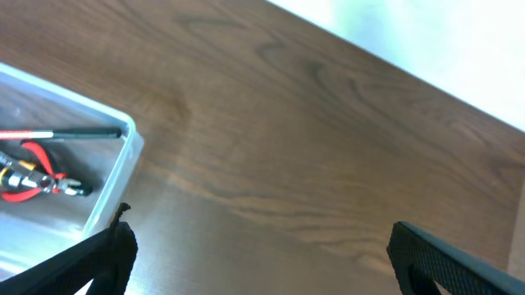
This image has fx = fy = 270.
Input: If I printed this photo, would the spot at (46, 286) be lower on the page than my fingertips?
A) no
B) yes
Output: B)
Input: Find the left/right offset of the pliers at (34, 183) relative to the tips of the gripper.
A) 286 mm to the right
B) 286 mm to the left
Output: B)
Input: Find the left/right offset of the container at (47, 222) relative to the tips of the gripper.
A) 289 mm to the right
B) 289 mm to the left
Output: B)
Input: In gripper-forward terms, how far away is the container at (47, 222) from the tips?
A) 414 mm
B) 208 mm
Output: B)
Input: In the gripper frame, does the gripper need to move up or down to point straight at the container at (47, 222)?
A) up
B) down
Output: B)
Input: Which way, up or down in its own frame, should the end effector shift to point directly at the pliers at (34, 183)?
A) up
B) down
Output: B)
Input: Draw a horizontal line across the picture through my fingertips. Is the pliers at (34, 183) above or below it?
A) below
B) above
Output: B)
